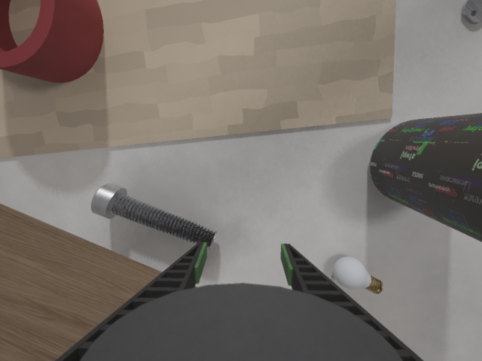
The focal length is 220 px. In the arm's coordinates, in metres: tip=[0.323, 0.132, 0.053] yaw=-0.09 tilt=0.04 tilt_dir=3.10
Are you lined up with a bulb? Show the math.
Bulb: at (355, 275)
Spot straight below the gripper: (247, 207)
Error right in the image ≈ 0.097 m
Error up in the image ≈ -0.051 m
Image right, in the arm's axes = (cos(yaw), sin(yaw)) = (cos(-0.09), sin(-0.09)) = (0.996, -0.090)
Image up, in the arm's axes = (-sin(yaw), cos(yaw)) = (0.090, 0.996)
Move = error right × image right + error up × image up = 0.097 × (0.996, -0.090) + (-0.051) × (0.090, 0.996) = (0.092, -0.060) m
New position = tip + move = (0.323, 0.132) + (0.092, -0.060) = (0.415, 0.072) m
Length of the move = √(0.092² + (-0.060)²) = 0.110 m
Lined up (within 0.02 m)? 0.110 ≥ 0.02, so no
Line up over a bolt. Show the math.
Bolt: at (147, 215)
Spot straight below the gripper: (247, 207)
Error right in the image ≈ -0.091 m
Error up in the image ≈ -0.003 m
Image right, in the arm's axes = (cos(yaw), sin(yaw)) = (cos(-0.09), sin(-0.09)) = (0.996, -0.090)
Image up, in the arm's axes = (-sin(yaw), cos(yaw)) = (0.090, 0.996)
Move = error right × image right + error up × image up = -0.091 × (0.996, -0.090) + (-0.003) × (0.090, 0.996) = (-0.091, 0.005) m
New position = tip + move = (0.323, 0.132) + (-0.091, 0.005) = (0.232, 0.137) m
Length of the move = √((-0.091)² + 0.005²) = 0.091 m
Lined up to begin with (within 0.02 m)? 0.091 ≥ 0.02, so no
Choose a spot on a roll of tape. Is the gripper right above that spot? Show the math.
Roll of tape: at (54, 41)
Spot straight below the gripper: (247, 207)
Error right in the image ≈ -0.136 m
Error up in the image ≈ 0.132 m
Image right, in the arm's axes = (cos(yaw), sin(yaw)) = (cos(-0.09), sin(-0.09)) = (0.996, -0.090)
Image up, in the arm's axes = (-sin(yaw), cos(yaw)) = (0.090, 0.996)
Move = error right × image right + error up × image up = -0.136 × (0.996, -0.090) + 0.132 × (0.090, 0.996) = (-0.124, 0.144) m
New position = tip + move = (0.323, 0.132) + (-0.124, 0.144) = (0.199, 0.276) m
Length of the move = √((-0.124)² + 0.144²) = 0.190 m
Lined up (within 0.02 m)? 0.190 ≥ 0.02, so no
